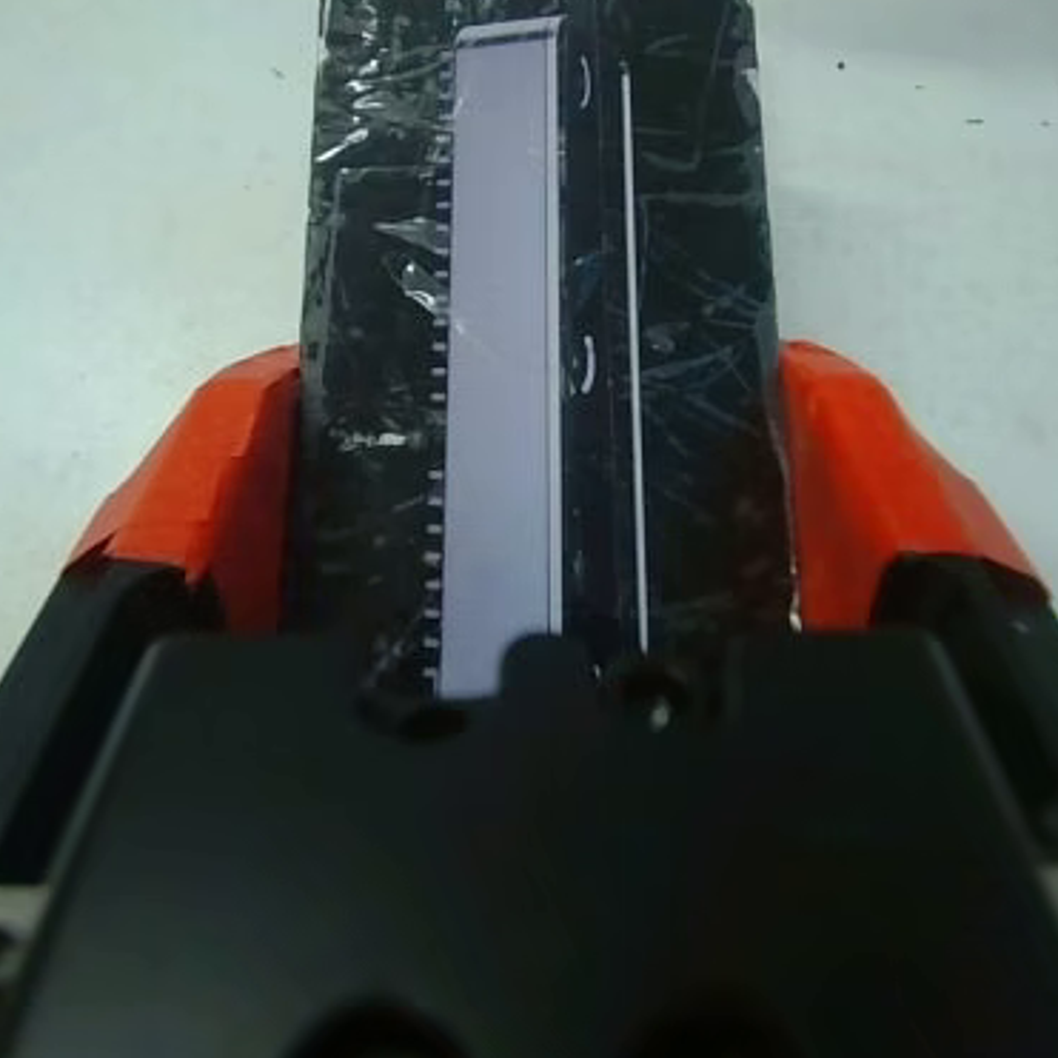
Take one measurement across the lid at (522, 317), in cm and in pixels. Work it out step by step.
True size ≈ 6.1 cm
Edge pixels: (307, 312), (772, 323)
Size in pixels = sqrt((772 - 307)^2 + (323 - 312)^2) = 465 px
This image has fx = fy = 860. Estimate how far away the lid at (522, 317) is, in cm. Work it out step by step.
Distance from the camera = focal length * true size / size in pixels = 860 * 6.1 / 465 = 11.3 cm
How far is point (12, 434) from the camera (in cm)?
15.3
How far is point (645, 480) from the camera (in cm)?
10.5
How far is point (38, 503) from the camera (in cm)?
14.6
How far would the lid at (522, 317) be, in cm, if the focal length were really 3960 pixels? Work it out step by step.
Distance from the camera = focal length * true size / size in pixels = 3960 * 6.1 / 465 = 51.9 cm
